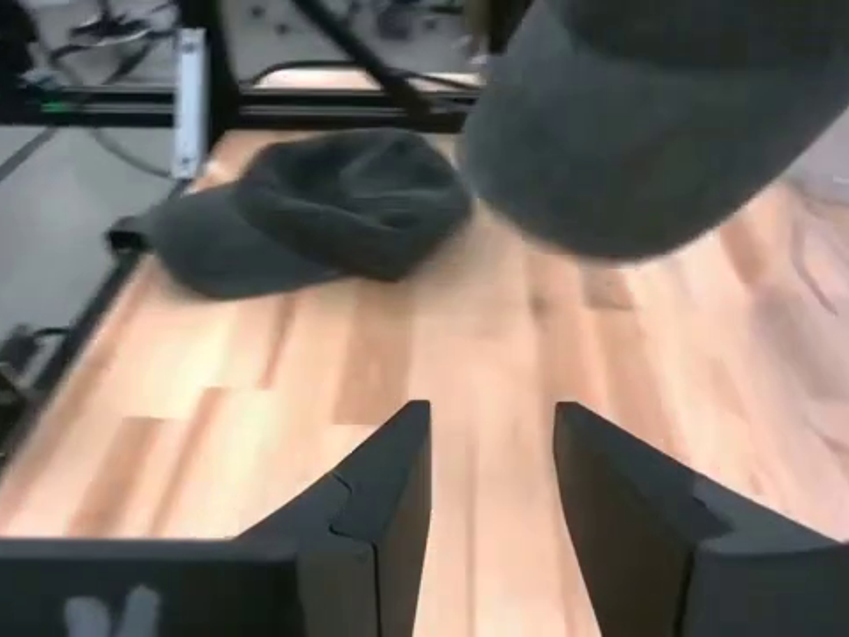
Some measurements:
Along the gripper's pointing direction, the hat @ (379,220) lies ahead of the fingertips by 34.9 cm.
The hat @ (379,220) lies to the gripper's left.
